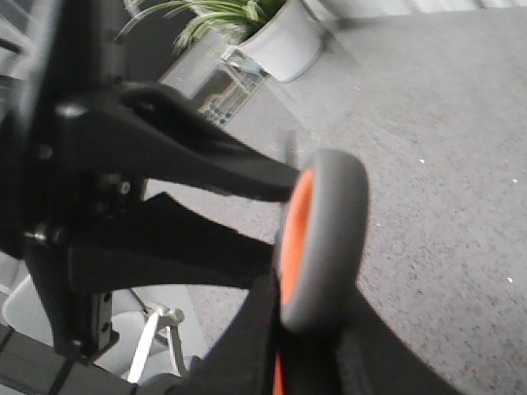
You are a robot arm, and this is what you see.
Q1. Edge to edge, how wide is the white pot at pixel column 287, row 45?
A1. I'd say 15.3 cm.

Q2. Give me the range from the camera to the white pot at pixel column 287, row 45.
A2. Estimated at 104.2 cm.

